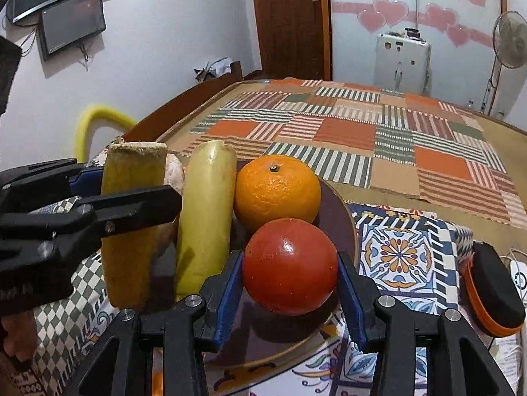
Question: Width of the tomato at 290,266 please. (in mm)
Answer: Best guess: 44 millimetres.

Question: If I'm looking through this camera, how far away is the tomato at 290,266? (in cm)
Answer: About 9 centimetres.

